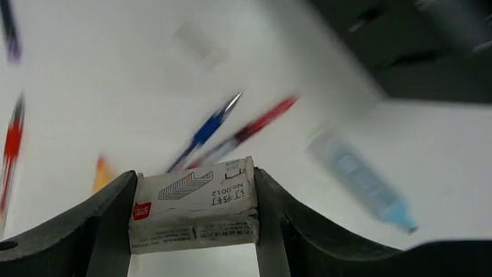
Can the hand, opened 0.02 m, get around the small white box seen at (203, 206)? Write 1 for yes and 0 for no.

0

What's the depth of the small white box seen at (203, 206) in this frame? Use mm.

127 mm.

